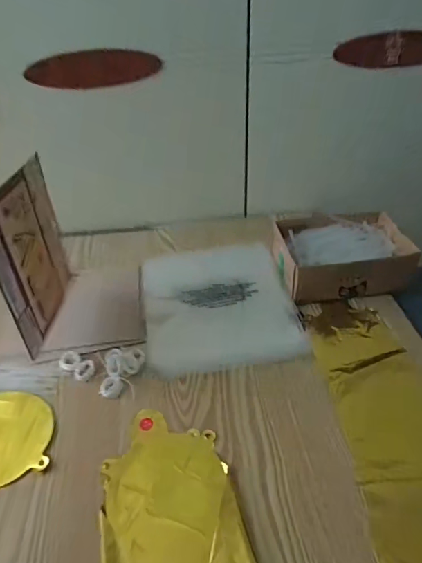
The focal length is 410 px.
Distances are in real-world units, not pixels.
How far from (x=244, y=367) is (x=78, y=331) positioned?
28.5cm

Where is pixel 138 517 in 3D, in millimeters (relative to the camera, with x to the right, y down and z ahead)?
(-69, 225, 386)

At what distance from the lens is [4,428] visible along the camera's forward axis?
0.463 meters

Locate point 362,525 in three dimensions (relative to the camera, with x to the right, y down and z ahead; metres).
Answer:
(0.141, 0.228, 0.378)

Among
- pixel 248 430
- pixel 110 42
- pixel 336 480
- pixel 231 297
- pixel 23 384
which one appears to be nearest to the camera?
pixel 336 480

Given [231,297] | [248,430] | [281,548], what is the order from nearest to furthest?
1. [281,548]
2. [248,430]
3. [231,297]

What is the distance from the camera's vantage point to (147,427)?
45.6 cm

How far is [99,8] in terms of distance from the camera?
0.641 m

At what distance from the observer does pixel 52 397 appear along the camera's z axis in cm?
49.3

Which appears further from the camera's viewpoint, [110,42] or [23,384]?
[110,42]

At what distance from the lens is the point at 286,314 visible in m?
0.570

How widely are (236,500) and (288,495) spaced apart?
0.169ft

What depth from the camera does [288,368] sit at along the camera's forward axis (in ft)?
1.676

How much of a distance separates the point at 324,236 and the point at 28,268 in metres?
0.431

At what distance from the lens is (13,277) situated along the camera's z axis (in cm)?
43.0

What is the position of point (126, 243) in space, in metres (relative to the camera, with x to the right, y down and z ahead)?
(-0.155, -0.070, 0.743)

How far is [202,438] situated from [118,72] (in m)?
0.542

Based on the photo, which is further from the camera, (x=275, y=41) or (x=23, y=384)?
(x=275, y=41)

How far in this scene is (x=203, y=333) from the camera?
0.558m

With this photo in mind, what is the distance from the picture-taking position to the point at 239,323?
566 millimetres

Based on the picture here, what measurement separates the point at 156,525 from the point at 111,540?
41 millimetres

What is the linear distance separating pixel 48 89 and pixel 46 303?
34.2 cm

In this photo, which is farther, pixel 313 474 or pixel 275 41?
pixel 275 41
